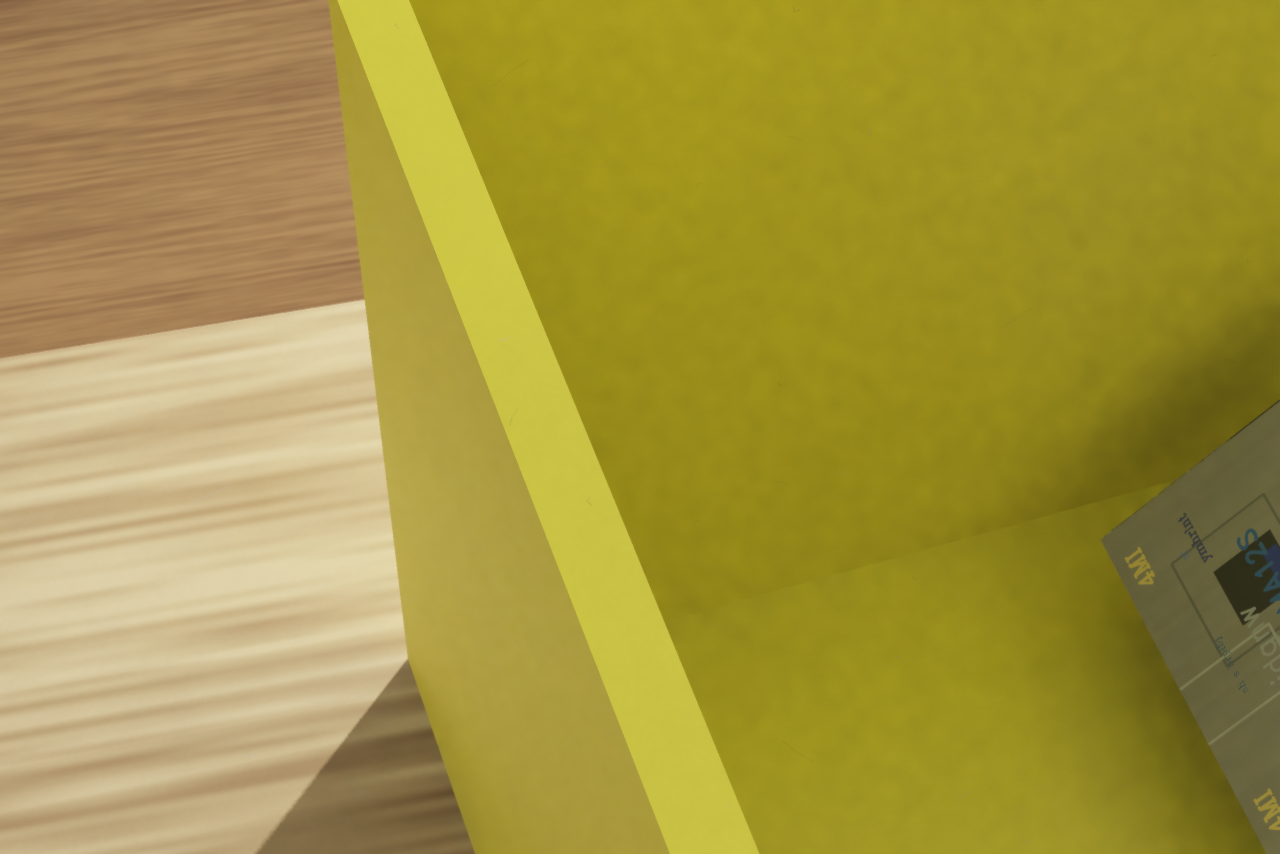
Query: Can you tell how far the spot at pixel (1074, 701) is from the camera? [m] Round it. Number only.
Result: 0.55
Query: Find the distance between the spot at pixel (709, 12) and the spot at pixel (1129, 706). [m] Round it. Number only.
Result: 0.17
Query: How far from the spot at pixel (494, 773) is the spot at pixel (1254, 257)? [m] Round it. Number only.
Result: 0.16
Query: The spot at pixel (864, 359) and the spot at pixel (675, 536): distance? [m] Round it. Number only.
Result: 0.05
Query: Estimate the camera's range to the spot at pixel (675, 536). [m] Round it. Number only.
Result: 0.55
Query: What is the depth value of the spot at pixel (494, 773)? [m] Round it. Number only.
Result: 0.48
Query: What is the depth value of the spot at pixel (1254, 257)? [m] Round it. Number only.
Result: 0.54
Query: What's the depth of the spot at pixel (1129, 706) in this frame? [m] Round it. Number only.
Result: 0.55
